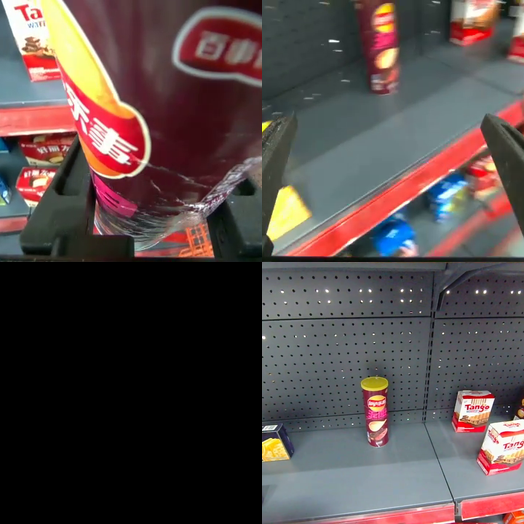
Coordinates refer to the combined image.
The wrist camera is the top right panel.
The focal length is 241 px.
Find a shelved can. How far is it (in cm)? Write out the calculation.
Pixel: (381, 47)
Edges: (362, 47), (397, 44)
Apparent span = sqrt((397 - 362)^2 + (47 - 44)^2) = 35 px
Real span: about 6.8 cm
Distance from the camera = focal length * real span / apparent span = 241 * 6.8 / 35 = 46.8 cm
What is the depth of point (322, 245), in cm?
32.4
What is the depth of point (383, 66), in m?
0.48
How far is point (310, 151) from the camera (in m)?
0.43
